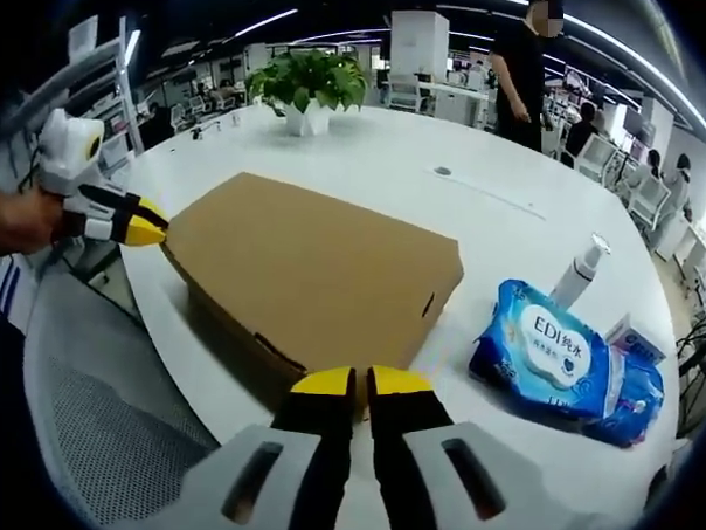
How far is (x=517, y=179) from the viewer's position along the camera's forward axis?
0.50 meters

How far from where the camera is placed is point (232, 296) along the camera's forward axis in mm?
164

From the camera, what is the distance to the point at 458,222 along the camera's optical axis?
0.37 metres

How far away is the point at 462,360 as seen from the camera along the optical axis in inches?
8.42

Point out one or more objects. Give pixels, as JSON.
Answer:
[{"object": "blue wipes pack", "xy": [562, 355]}, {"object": "spray bottle", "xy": [578, 273]}]

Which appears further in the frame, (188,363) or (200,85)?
(200,85)

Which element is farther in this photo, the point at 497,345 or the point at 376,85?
the point at 376,85

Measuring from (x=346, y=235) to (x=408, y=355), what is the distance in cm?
10.8

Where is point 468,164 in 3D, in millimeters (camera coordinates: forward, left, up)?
(543, -294, 256)

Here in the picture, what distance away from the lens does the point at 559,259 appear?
30.4 cm

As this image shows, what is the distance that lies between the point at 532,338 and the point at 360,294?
17.6 cm

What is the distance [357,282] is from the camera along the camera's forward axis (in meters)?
0.17

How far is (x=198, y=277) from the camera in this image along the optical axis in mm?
178

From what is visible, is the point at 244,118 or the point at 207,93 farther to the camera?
the point at 207,93

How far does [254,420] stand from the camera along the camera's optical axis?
0.18m

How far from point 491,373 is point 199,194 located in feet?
2.04

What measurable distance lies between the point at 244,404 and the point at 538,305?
1.026ft

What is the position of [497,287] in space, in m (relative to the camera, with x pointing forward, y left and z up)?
(0.274, -0.183, -0.029)
